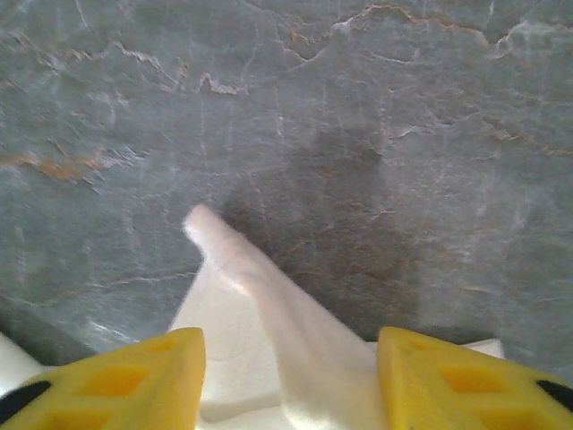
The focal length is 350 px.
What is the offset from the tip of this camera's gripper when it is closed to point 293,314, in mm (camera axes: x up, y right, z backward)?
(5, 1, -10)

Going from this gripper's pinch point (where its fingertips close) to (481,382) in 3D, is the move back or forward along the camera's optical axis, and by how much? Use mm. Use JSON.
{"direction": "back", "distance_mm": 23}

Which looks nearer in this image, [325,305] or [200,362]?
[200,362]

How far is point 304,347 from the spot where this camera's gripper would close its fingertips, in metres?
0.007

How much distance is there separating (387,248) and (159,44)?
0.101 m

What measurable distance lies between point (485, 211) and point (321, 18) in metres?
0.080

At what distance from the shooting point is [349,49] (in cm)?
10.9

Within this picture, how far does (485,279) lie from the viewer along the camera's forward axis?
0.113 m

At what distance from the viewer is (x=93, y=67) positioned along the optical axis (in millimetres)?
119

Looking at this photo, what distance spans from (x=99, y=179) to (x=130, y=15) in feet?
0.185

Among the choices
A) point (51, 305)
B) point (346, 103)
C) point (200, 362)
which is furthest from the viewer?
point (51, 305)

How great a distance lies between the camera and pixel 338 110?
112mm

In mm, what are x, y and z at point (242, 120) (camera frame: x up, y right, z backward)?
(30, -16, -116)

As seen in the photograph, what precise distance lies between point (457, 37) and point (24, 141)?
0.495ft

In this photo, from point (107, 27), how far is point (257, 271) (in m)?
0.096

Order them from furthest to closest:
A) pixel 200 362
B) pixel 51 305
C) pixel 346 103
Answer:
pixel 51 305, pixel 346 103, pixel 200 362

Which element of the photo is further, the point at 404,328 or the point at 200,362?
the point at 404,328

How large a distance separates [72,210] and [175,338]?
75mm

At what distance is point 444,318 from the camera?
4.58 inches

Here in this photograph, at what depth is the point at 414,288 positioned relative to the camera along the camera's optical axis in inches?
4.58

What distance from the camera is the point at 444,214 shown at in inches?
4.42

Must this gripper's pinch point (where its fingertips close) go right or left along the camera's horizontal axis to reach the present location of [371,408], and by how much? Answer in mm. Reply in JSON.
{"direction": "right", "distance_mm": 20}

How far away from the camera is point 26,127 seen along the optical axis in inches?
4.92

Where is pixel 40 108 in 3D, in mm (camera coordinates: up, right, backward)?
(37, -89, -123)

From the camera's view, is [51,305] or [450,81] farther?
[51,305]

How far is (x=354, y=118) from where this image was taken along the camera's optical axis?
112mm

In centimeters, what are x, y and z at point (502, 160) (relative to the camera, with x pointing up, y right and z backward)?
(1.6, 6.6, -10.8)
